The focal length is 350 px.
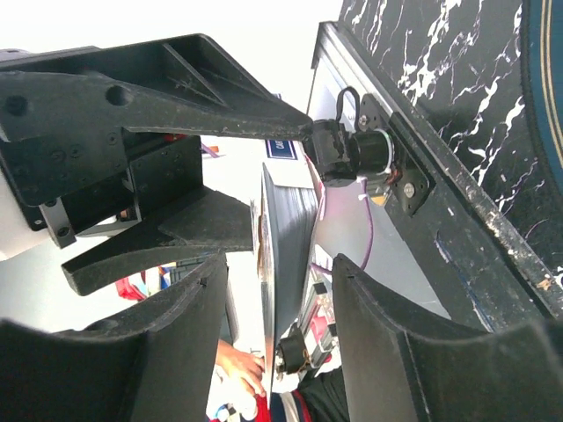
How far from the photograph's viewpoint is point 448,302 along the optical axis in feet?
1.40

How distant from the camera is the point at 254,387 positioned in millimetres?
924

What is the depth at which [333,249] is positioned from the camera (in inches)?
30.52

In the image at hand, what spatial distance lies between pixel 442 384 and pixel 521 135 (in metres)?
0.32

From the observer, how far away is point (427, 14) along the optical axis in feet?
1.27

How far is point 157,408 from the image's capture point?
0.225ft

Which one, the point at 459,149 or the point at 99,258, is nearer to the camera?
the point at 99,258

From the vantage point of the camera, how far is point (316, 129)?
439 millimetres

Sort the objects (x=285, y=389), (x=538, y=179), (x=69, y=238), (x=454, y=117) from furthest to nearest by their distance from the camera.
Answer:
(x=285, y=389)
(x=454, y=117)
(x=538, y=179)
(x=69, y=238)

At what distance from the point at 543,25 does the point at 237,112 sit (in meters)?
0.27

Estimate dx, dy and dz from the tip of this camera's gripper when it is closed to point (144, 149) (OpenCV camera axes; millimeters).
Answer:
(-66, -52, 21)

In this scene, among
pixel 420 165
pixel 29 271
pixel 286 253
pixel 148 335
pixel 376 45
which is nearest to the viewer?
pixel 148 335

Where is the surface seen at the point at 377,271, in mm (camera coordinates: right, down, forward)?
(164, 97, 590)

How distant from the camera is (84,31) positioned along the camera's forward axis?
55.1 cm

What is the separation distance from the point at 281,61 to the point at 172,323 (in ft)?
2.30

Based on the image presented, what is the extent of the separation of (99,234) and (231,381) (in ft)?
2.88

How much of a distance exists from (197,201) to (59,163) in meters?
0.08

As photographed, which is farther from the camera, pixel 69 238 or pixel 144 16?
pixel 144 16

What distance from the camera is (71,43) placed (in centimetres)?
56.0

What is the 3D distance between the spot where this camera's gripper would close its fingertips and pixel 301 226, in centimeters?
2.6

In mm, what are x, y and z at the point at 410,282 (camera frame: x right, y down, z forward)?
(187, 99, 501)

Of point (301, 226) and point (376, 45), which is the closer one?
point (301, 226)

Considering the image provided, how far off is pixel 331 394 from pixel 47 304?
246.1 centimetres

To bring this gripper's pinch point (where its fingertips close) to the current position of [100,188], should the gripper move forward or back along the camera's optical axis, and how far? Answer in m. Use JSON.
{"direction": "forward", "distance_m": 0.024}

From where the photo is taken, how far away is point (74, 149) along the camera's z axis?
0.15 m

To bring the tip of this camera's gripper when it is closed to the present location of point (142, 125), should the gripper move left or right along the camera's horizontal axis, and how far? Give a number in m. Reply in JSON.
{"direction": "left", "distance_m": 0.058}

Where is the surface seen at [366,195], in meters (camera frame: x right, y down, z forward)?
(0.143, -0.032, 0.583)
